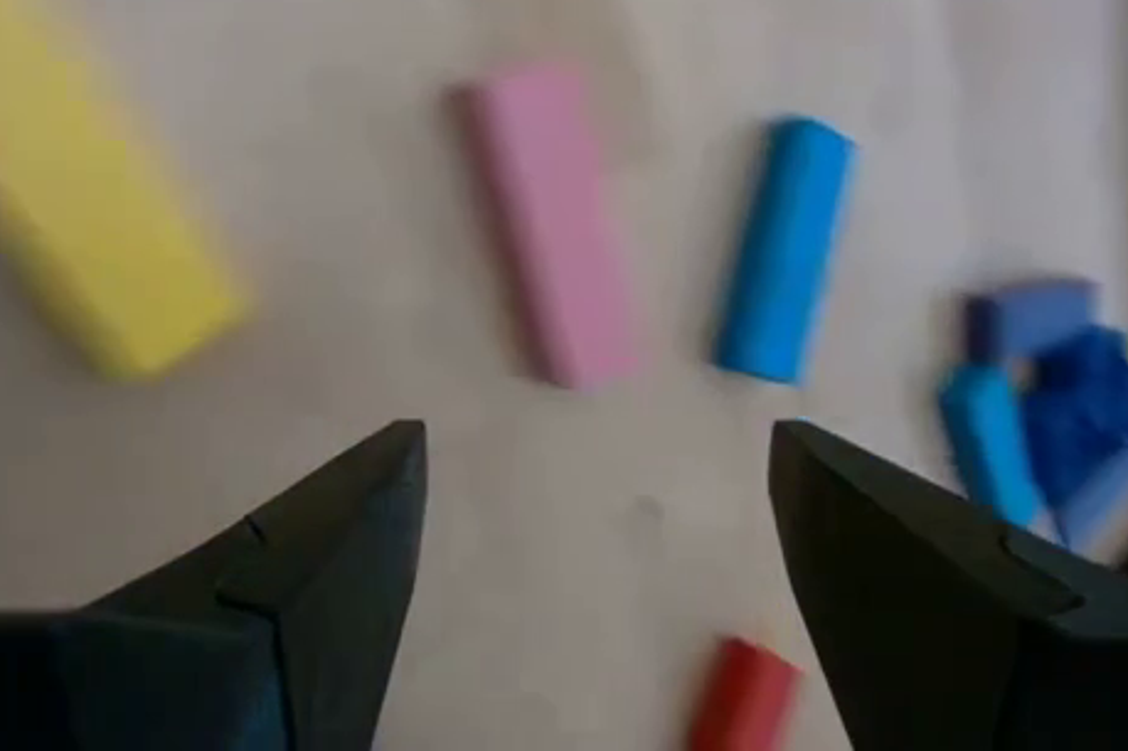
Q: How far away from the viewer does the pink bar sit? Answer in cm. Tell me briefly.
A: Maybe 17.8 cm.
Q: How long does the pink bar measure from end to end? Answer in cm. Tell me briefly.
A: I'd put the pink bar at 7.6 cm.
